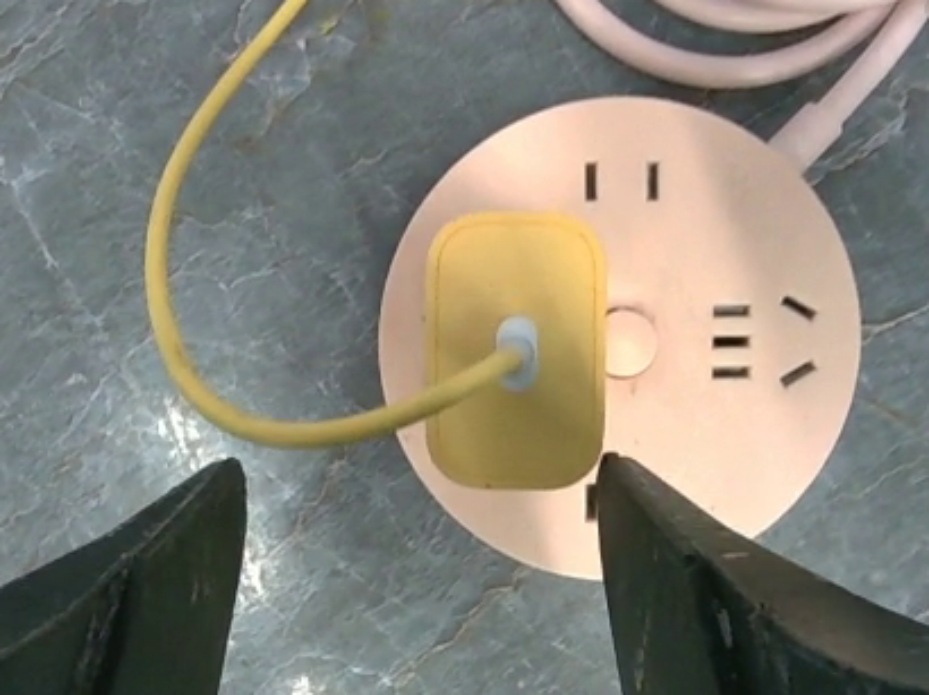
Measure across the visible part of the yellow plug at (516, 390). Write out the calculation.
Actual span ≈ 4.1 cm
Endpoints: (516, 213), (516, 487)
Span in pixels = 487 - 213 = 274 px
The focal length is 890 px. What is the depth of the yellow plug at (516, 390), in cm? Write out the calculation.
Depth = focal length * actual span / span in pixels = 890 * 4.1 / 274 = 13.3 cm
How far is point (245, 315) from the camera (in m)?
0.209
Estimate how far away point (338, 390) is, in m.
0.211
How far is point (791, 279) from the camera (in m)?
0.182
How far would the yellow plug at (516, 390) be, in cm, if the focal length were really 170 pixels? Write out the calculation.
Depth = focal length * actual span / span in pixels = 170 * 4.1 / 274 = 2.5 cm
